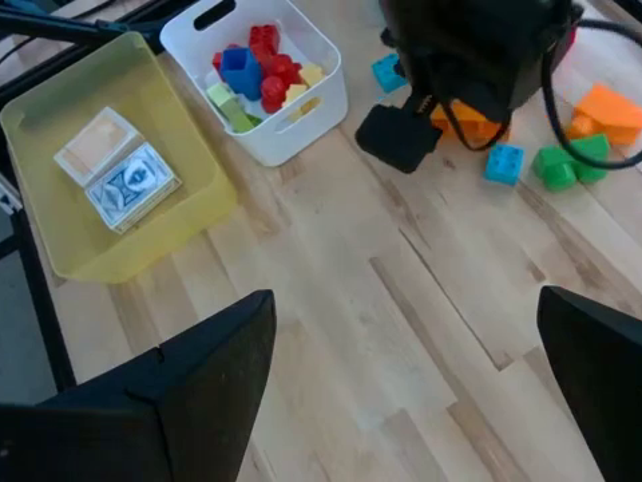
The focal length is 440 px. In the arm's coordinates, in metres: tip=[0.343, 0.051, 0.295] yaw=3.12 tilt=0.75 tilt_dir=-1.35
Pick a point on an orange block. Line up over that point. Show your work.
Orange block: pixel (609, 115)
Where the gripper would land: (460, 377)
Error right in the picture ≈ 0.158 m
Error up in the picture ≈ 0.238 m
Picture right, in the arm's axes = (cos(yaw), sin(yaw)) = (cos(3.12), sin(3.12)) = (-1.000, 0.022)
Picture up, in the arm's axes = (-sin(yaw), cos(yaw)) = (-0.022, -1.000)
Move = error right · picture right + error up · picture up = 0.158 · (-1.000, 0.022) + 0.238 · (-0.022, -1.000) = (-0.163, -0.235) m
Target = tip + move = (0.343, 0.051) + (-0.163, -0.235) = (0.180, -0.184) m
Length of the move = √((-0.163)² + (-0.235)²) = 0.286 m
Lined up before the move (within 0.02 m)? 0.286 ≥ 0.02, so no
